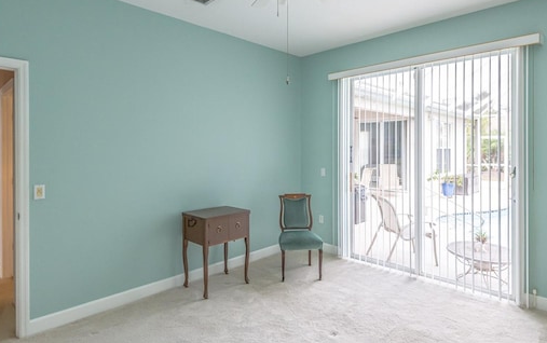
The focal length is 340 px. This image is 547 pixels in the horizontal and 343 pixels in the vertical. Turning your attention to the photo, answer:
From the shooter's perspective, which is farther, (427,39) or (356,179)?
(356,179)

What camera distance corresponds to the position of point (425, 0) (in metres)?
3.12

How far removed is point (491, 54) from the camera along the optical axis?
3219mm

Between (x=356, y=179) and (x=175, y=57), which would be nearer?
(x=175, y=57)

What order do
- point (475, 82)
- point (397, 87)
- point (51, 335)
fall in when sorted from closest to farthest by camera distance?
point (51, 335)
point (475, 82)
point (397, 87)

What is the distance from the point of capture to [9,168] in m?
3.79

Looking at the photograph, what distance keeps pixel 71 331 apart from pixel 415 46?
14.0ft

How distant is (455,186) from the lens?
11.4ft

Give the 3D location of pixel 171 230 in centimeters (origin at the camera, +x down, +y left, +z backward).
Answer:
(62, 108, -363)

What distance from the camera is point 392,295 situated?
11.1 feet

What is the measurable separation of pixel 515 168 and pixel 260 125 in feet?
9.30

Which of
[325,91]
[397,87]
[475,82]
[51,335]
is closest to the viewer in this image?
[51,335]

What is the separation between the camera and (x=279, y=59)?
4732mm

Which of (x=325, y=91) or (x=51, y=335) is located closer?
(x=51, y=335)

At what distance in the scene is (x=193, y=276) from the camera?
150 inches

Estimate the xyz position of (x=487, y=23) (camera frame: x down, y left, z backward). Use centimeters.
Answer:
(-142, -205, -326)

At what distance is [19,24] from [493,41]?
4.03 meters

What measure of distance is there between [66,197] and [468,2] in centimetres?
398

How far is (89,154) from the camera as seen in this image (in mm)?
3021

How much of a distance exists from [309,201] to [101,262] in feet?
7.70

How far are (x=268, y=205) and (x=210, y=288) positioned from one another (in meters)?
1.43

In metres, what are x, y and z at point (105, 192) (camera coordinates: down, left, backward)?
(0.19, 1.53, -3.13)

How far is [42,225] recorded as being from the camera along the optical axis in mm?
2771
